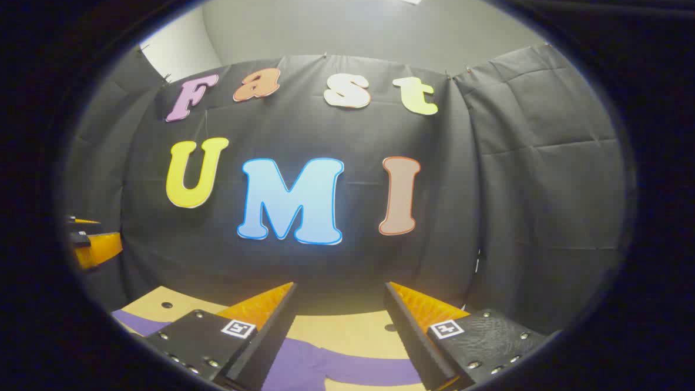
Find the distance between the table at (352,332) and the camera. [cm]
46.4

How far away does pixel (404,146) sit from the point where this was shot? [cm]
71.2

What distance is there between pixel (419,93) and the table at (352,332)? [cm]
121.4

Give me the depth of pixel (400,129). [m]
0.718

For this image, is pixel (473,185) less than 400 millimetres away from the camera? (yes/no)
No.

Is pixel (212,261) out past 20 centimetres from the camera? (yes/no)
Yes.

